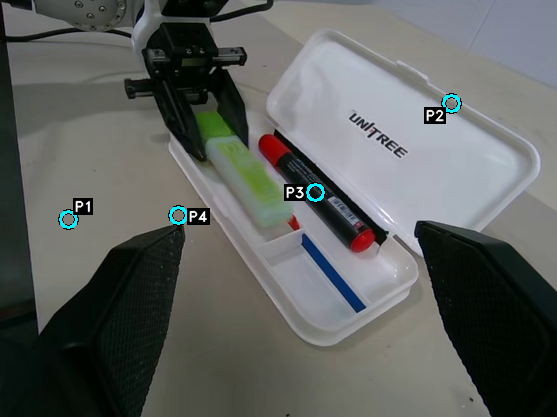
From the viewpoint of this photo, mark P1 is 20.7 centimetres away.
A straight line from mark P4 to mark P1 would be 6.5 centimetres long.
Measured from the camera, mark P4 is 22.4 centimetres away.
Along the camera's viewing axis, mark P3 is 23.8 centimetres out.
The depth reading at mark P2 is 21.4 centimetres.
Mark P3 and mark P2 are 10.2 centimetres apart.
